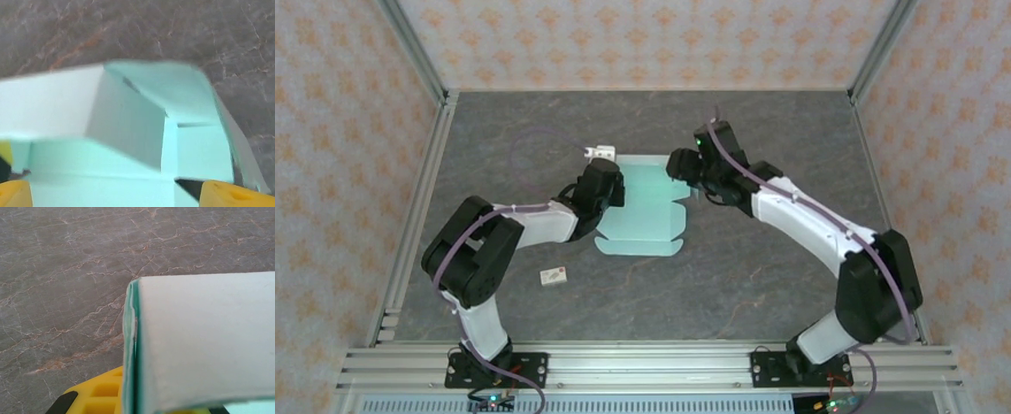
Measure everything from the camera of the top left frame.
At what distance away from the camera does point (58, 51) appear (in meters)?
0.321

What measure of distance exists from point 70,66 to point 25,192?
0.235 metres

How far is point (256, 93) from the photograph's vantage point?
236 mm

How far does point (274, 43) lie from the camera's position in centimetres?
23.5

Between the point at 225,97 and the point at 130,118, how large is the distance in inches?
4.73

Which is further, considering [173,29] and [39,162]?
[39,162]

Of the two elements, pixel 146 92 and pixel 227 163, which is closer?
pixel 146 92

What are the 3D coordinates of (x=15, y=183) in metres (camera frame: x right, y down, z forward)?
(-0.035, 0.023, 0.085)

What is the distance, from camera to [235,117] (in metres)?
0.240

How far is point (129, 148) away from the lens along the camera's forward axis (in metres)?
0.147

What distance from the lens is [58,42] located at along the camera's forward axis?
1.058 ft

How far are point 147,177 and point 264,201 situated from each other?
0.593 feet

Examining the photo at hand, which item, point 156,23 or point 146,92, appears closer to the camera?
point 146,92

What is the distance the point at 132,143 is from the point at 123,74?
0.112ft

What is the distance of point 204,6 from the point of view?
0.856ft

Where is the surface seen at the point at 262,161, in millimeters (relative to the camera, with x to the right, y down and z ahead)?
(90, 41, 229)

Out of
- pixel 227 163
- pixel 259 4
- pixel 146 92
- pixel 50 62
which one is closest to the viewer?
pixel 146 92

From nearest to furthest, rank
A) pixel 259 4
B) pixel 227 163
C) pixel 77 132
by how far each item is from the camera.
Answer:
pixel 77 132
pixel 227 163
pixel 259 4

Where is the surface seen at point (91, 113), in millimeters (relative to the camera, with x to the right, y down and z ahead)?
(-20, 4, 132)

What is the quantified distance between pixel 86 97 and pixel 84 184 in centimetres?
16.1

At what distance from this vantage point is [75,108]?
5.40 inches

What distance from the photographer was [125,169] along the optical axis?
0.263m

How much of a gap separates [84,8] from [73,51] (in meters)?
0.049
